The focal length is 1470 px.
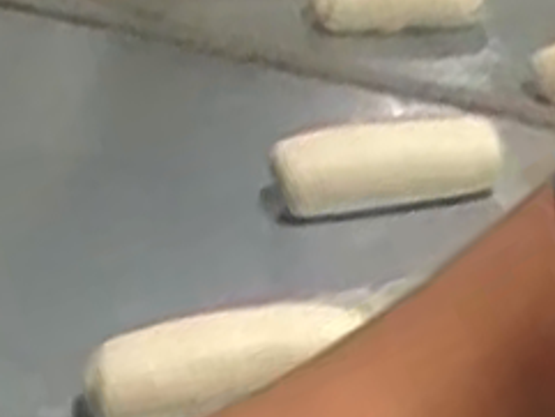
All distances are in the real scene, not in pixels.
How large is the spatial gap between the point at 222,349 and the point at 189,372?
14 mm

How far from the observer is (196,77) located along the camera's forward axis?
0.75 m

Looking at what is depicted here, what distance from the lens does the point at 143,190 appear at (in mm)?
760

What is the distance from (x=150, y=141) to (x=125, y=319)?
0.356 ft

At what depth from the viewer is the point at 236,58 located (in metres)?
0.77

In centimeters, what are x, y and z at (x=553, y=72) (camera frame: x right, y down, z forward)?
(14.3, -7.1, 75.0)

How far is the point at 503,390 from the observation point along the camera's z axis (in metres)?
0.25

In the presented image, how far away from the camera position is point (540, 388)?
9.80 inches

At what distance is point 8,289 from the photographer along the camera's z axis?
76.4 centimetres

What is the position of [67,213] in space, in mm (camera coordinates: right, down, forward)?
(-104, 2, 746)

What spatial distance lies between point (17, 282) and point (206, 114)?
0.426 ft

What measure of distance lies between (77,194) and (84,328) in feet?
0.28

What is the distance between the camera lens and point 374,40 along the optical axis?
824 millimetres

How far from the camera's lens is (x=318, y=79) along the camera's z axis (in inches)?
30.52

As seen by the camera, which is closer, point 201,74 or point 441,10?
point 201,74

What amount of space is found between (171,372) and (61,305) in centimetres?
29.0

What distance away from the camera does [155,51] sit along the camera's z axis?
77.3 cm

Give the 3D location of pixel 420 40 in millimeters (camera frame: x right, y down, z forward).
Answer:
(81, -96, 832)

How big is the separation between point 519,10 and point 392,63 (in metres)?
0.08
